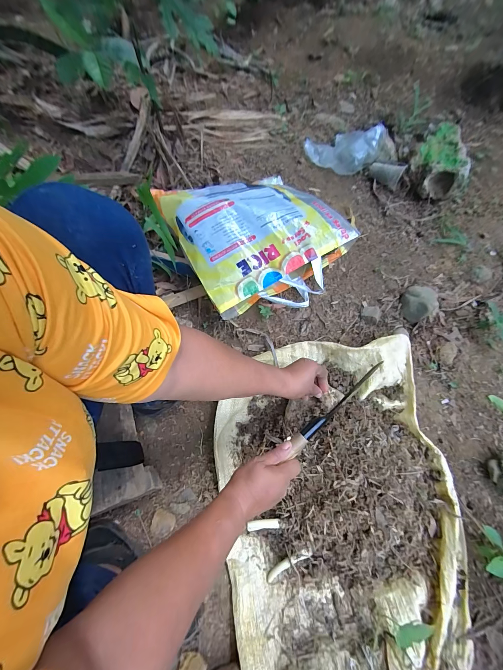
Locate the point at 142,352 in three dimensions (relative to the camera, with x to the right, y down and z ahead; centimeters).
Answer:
(-10.0, 1.6, 25.3)

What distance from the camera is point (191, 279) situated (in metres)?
0.74

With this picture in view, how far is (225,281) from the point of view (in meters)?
0.64

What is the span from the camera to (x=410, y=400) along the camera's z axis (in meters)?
0.60

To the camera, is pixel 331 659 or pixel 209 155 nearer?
pixel 331 659

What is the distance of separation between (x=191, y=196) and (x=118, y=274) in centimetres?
47.6

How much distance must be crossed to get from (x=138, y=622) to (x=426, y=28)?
7.688 ft

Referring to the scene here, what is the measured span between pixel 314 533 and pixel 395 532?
125 millimetres

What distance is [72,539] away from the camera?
21.3 centimetres

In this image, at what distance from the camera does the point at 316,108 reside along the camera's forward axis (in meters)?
1.16

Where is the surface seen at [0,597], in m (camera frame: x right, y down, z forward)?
(-0.140, 0.146, 0.154)

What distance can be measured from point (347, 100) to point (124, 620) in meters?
1.58

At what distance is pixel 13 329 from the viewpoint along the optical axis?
0.15m

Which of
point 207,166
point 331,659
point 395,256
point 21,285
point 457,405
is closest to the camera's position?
point 21,285

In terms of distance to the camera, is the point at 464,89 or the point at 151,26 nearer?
the point at 464,89

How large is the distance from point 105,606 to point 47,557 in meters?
0.10

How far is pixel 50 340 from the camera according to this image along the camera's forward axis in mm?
180

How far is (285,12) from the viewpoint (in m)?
1.28

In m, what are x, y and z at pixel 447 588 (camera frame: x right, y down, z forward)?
(0.314, 0.406, 0.441)

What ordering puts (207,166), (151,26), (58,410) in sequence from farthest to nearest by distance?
(151,26) > (207,166) > (58,410)

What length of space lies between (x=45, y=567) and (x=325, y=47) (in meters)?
1.79

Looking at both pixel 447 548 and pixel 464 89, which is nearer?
pixel 447 548

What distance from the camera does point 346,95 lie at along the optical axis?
3.730 ft
